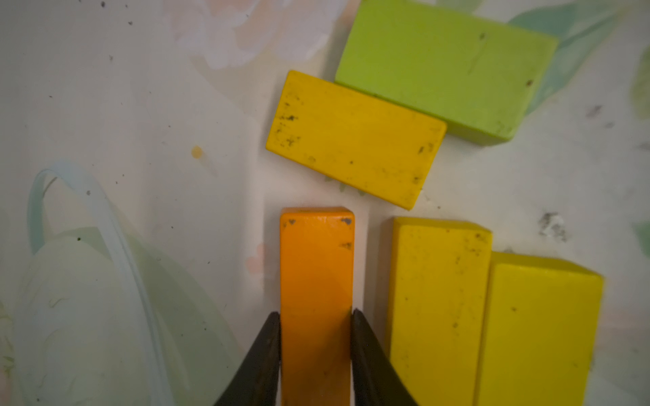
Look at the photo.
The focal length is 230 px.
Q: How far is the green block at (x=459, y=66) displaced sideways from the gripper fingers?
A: Roughly 4.8 centimetres to the right.
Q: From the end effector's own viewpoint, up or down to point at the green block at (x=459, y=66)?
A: Nudge it up.
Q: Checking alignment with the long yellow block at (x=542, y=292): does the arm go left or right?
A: My answer: right.
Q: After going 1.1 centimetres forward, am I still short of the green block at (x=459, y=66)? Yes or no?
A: yes
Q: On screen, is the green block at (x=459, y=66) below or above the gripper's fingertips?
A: The green block at (x=459, y=66) appears above the gripper's fingertips in the image.
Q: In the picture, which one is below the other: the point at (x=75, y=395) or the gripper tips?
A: In the picture, the point at (x=75, y=395) is below the gripper tips.
